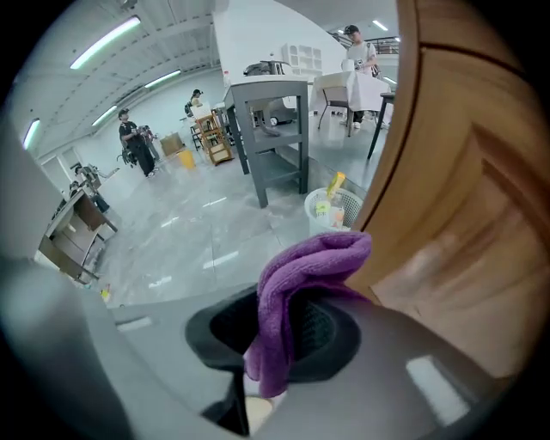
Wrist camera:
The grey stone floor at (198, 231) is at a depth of 89.3 cm.
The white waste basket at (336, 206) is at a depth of 59.8 cm.
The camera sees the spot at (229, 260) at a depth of 71.1 cm.
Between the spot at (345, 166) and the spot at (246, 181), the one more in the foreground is the spot at (345, 166).
